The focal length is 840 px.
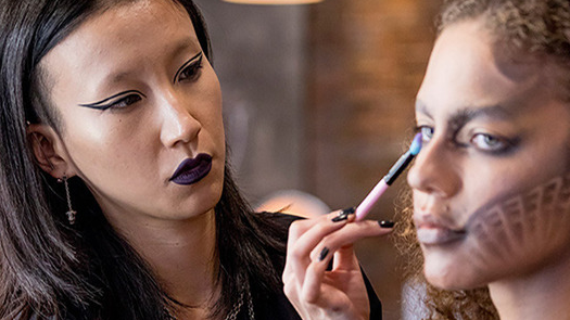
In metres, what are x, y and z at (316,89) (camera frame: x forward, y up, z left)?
(3.96, 0.33, -0.15)

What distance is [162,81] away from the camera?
112 centimetres

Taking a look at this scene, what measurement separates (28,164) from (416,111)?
625 millimetres

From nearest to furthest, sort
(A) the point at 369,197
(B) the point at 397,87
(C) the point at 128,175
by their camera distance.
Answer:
(A) the point at 369,197
(C) the point at 128,175
(B) the point at 397,87

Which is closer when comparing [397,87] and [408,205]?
[408,205]

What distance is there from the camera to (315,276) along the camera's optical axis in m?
0.96

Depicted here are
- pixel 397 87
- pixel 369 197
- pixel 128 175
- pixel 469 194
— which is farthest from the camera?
pixel 397 87

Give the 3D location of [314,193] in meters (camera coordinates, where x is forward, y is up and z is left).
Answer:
(4.00, -0.16, -0.14)

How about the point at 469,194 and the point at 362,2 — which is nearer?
the point at 469,194

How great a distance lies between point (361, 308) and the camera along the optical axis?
106 centimetres

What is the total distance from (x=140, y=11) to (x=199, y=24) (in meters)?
0.17

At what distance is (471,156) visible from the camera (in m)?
0.79

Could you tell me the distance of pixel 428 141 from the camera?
835 mm

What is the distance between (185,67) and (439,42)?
0.42 metres

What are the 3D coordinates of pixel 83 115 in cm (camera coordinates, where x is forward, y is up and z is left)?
(114, 6, 27)

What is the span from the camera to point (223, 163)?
1178 millimetres

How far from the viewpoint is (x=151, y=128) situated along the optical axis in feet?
3.67

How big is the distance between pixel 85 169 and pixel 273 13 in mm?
2803

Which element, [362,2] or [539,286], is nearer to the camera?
[539,286]

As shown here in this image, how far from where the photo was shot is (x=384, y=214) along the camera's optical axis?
3758 millimetres

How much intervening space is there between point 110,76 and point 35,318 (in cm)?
36

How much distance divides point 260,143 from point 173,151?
9.11ft

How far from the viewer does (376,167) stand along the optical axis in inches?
157
